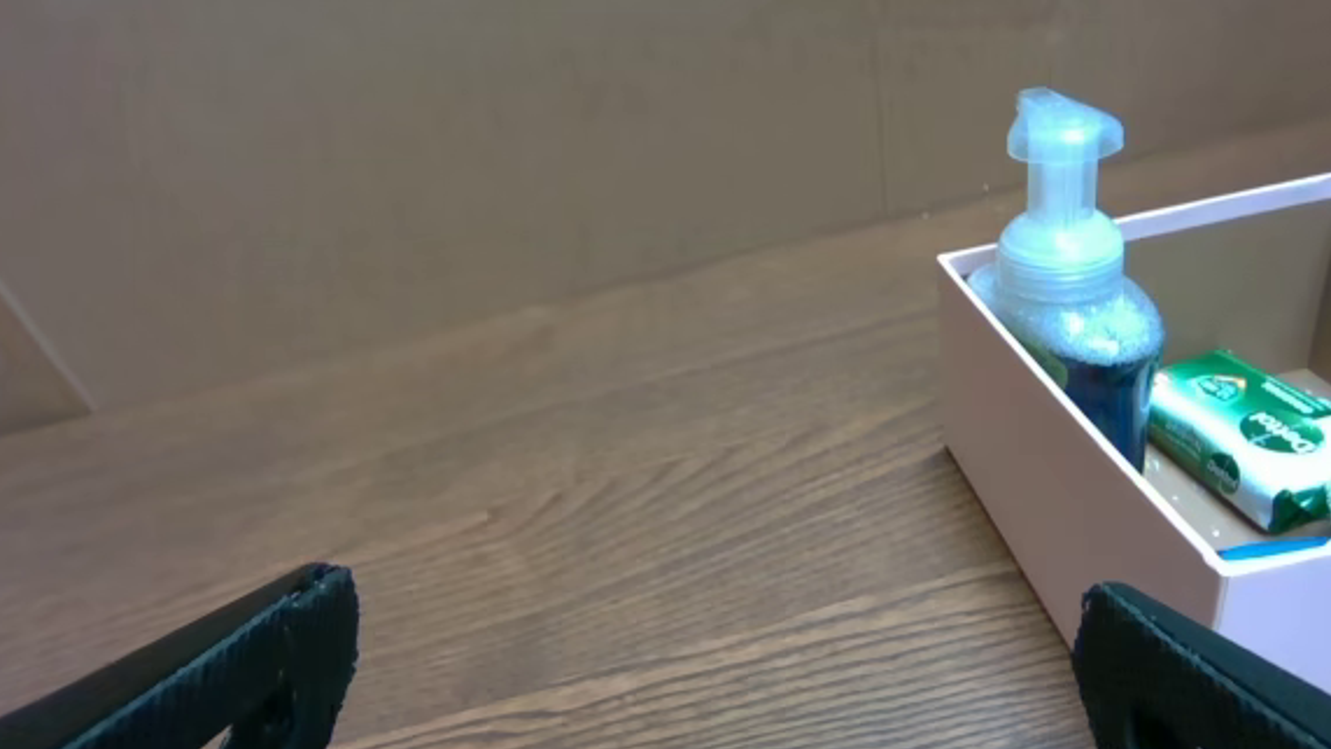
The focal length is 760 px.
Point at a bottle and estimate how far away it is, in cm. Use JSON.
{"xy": [1054, 290], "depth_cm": 26.1}
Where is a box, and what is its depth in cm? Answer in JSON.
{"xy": [1294, 271], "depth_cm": 34.0}
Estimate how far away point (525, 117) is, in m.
0.543
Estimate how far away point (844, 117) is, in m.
0.584
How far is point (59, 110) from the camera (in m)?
0.491
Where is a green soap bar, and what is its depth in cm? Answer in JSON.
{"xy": [1266, 444], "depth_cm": 29.4}
